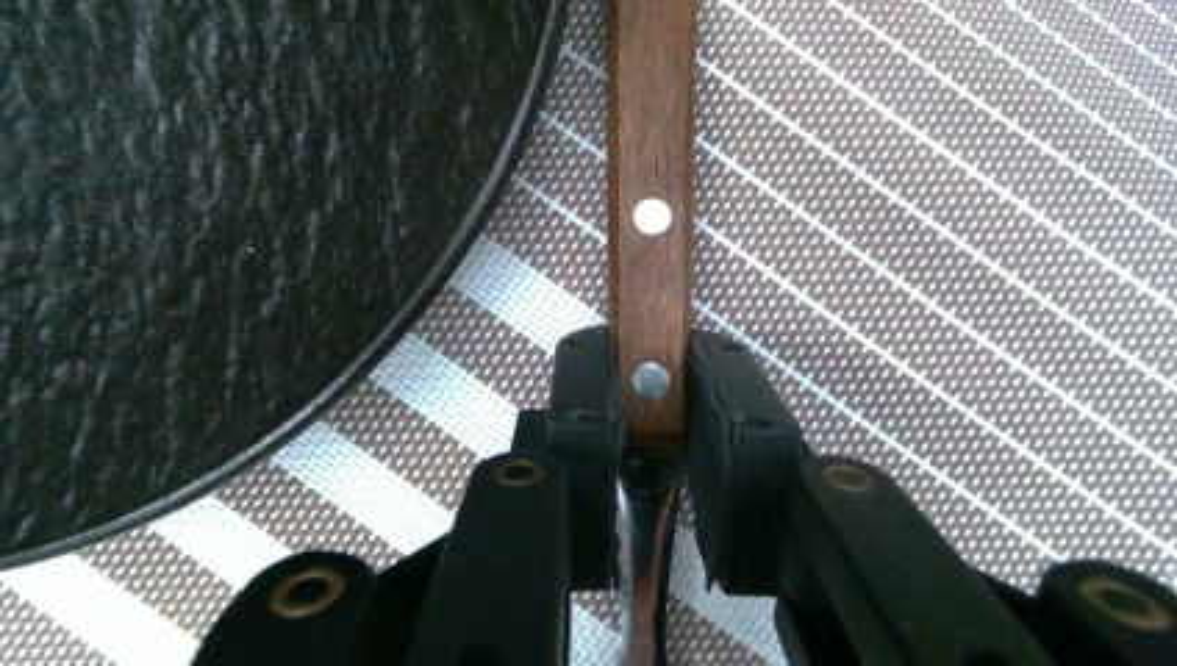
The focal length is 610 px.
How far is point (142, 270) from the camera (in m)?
0.102
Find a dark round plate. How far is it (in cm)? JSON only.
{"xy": [259, 148], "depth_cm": 10.3}
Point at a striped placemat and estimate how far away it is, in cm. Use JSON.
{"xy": [936, 253], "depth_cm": 11.4}
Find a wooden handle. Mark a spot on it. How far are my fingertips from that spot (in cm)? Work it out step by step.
Where the fingertips would meet: pixel (635, 367), depth ≈ 11.2 cm
Wooden handle: pixel (667, 170), depth ≈ 8.5 cm
Ahead = object depth − fingertip depth = 8.5 − 11.2 = -2.7 cm
Right of the fingertips ≈ 0.2 cm
Down from the fingertips ≈ -2.9 cm
Distance = √(ahead² + right² + down²) = √((-2.7)² + 0.2² + (-2.9)²) = 4.0 cm
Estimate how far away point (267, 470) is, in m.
0.112
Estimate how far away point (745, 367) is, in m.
0.083
